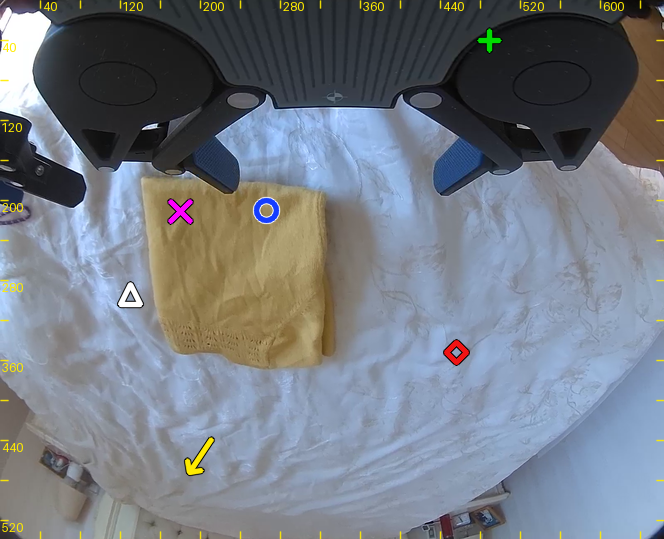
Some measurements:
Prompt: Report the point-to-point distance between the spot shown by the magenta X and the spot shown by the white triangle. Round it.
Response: 16 centimetres

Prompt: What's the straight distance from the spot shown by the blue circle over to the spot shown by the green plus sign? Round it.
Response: 27 centimetres

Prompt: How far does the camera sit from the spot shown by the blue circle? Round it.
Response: 30 centimetres

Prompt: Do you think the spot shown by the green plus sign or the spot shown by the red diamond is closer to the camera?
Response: the spot shown by the green plus sign

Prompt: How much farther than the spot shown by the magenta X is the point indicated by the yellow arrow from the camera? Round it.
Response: 40 centimetres

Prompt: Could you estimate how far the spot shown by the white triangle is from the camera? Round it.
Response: 35 centimetres

